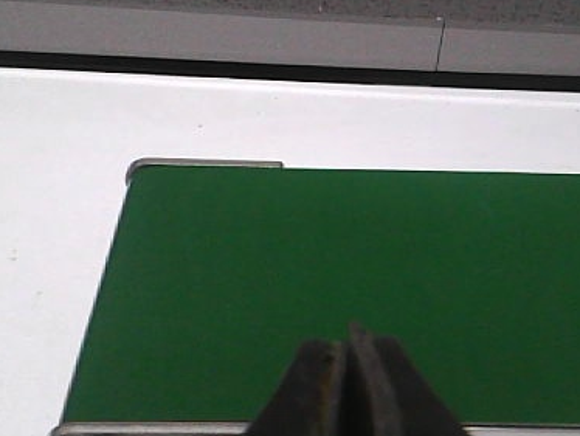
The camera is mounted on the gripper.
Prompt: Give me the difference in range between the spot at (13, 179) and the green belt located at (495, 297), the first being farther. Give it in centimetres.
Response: About 16.0 cm

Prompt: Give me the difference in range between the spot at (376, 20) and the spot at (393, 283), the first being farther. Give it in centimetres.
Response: About 20.0 cm

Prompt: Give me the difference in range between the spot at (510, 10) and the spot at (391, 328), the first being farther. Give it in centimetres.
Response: About 20.0 cm

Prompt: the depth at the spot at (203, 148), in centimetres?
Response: About 51.9 cm

